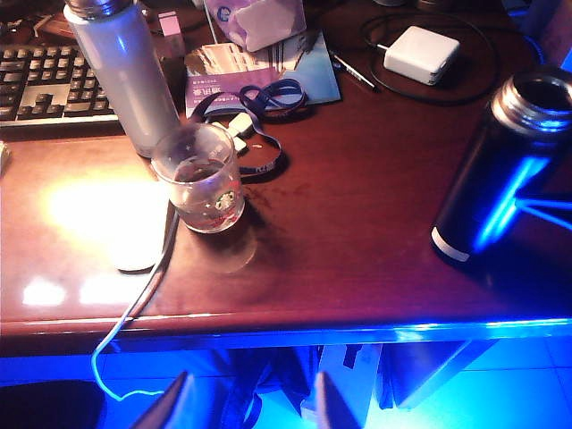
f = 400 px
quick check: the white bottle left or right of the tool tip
left
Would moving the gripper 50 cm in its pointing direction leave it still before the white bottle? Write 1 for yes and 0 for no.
0
